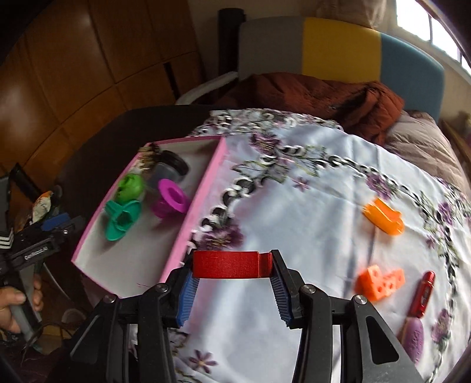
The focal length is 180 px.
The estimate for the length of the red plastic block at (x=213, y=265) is 46 millimetres.
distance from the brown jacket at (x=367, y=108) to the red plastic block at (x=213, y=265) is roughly 643 millimetres
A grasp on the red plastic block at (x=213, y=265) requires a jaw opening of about 15 millimetres.
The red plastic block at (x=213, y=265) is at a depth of 96 millimetres.
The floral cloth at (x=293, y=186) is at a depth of 254 millimetres.
